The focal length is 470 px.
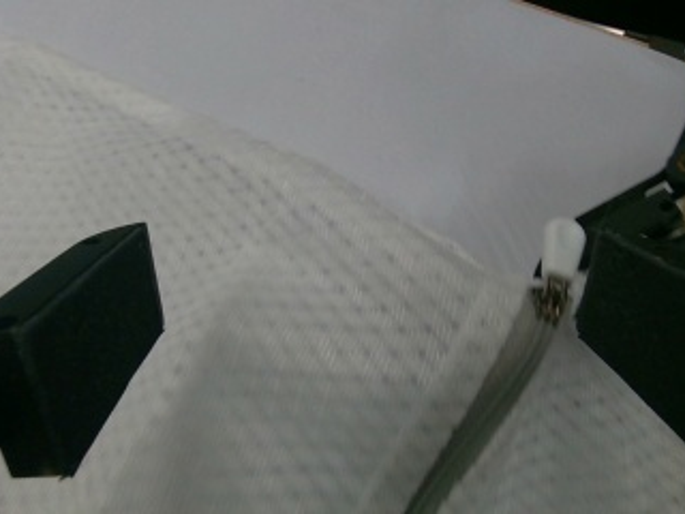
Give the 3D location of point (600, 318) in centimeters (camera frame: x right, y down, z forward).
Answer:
(5.0, 1.2, 9.0)

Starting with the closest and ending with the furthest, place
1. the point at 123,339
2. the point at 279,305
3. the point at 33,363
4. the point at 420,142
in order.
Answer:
1. the point at 33,363
2. the point at 123,339
3. the point at 279,305
4. the point at 420,142

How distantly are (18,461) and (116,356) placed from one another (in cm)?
2.0

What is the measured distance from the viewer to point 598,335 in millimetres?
90

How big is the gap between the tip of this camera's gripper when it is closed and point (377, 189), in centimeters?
9.3

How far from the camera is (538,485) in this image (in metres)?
0.140

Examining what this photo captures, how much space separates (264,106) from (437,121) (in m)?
0.082

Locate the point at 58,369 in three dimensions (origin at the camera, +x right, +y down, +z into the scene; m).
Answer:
(-0.041, 0.016, 0.067)

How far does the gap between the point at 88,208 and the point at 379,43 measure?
16.1 cm

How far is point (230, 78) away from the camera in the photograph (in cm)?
22.0

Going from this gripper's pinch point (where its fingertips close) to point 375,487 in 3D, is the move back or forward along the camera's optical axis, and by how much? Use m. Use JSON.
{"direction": "forward", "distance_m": 0.029}

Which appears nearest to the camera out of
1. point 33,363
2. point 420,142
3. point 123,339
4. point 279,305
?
point 33,363

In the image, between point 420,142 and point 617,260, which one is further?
point 420,142

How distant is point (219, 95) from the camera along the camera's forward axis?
8.43 inches

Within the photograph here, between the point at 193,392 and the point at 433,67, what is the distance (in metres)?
0.188

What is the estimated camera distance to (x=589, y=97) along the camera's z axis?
233 mm

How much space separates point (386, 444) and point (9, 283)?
145 mm

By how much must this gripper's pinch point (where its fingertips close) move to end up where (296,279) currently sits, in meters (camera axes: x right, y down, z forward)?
(-0.026, 0.006, 0.058)

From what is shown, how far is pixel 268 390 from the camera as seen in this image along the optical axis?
0.511ft

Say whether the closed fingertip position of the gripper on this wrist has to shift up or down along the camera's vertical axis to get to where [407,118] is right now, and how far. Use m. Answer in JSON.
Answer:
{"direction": "up", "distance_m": 0.067}

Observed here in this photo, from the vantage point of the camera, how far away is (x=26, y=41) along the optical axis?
0.220 meters

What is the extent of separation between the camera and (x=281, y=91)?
21.9 centimetres

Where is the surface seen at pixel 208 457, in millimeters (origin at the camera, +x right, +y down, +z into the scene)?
(-42, 63, 145)

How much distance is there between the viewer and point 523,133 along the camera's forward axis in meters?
0.221

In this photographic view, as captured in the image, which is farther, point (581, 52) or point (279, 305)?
point (581, 52)

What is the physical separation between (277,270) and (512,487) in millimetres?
104

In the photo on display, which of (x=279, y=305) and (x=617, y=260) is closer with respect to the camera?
(x=617, y=260)
